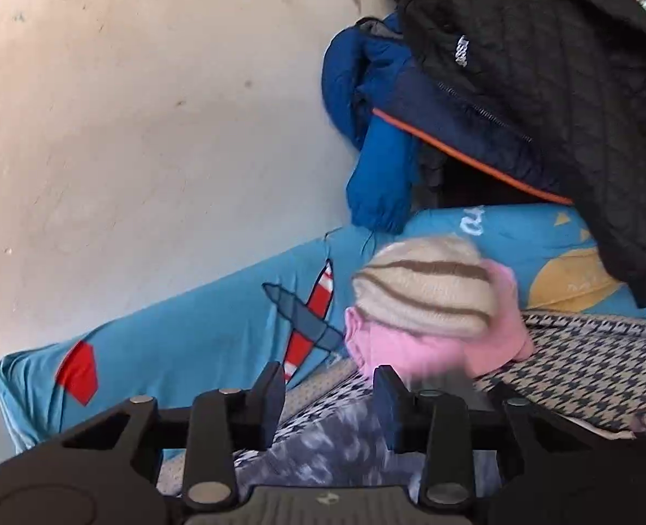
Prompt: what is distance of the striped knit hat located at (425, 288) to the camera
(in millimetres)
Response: 477 millimetres

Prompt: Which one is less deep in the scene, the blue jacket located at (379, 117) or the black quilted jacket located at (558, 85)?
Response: The black quilted jacket

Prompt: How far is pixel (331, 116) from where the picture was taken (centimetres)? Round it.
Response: 71 centimetres

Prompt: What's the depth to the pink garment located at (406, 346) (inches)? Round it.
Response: 18 inches

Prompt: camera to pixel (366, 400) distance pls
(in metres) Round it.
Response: 0.45 metres

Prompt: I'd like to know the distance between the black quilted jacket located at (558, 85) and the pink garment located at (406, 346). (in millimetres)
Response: 358 millimetres

